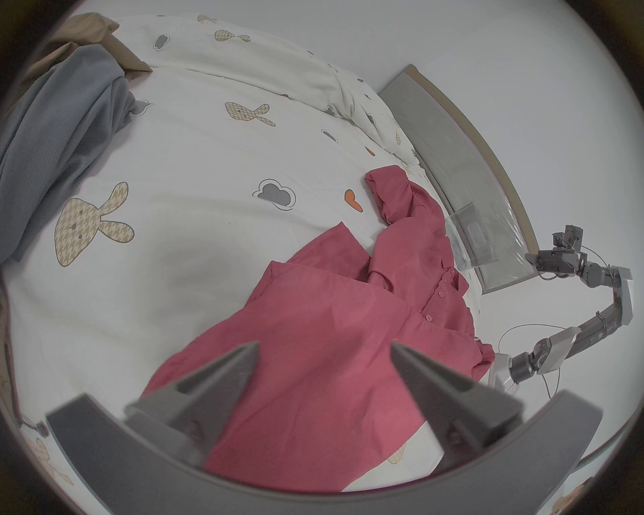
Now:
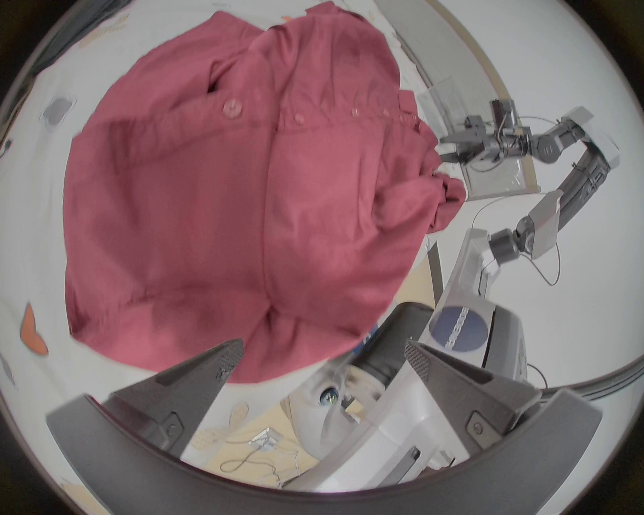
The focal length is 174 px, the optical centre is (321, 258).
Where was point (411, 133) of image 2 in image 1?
[452, 304]
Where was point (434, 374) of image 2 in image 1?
on the gripper
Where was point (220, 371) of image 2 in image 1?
on the gripper
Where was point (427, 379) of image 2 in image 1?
on the gripper
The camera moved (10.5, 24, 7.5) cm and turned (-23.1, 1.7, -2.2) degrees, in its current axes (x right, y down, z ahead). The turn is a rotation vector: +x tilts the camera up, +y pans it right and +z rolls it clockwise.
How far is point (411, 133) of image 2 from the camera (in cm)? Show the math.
Match in image 1: (452, 304)
Lens distortion: too large to triangulate
Estimated depth: about 29.7 cm
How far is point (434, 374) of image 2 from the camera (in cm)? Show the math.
Match in image 1: it moves with the camera, so can't triangulate
Estimated depth: about 6.1 cm
